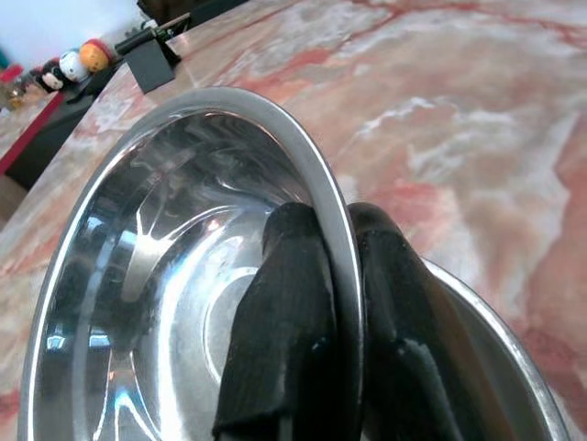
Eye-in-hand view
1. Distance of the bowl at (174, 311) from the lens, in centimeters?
Roughly 16.0 centimeters.
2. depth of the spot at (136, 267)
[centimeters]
Close to 16.6 centimeters.
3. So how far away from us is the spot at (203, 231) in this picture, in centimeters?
Roughly 16.0 centimeters.
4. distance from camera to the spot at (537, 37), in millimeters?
Roughly 269 millimeters.
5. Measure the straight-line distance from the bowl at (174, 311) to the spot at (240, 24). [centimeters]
~59.9 centimeters
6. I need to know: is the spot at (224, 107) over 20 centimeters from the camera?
No.
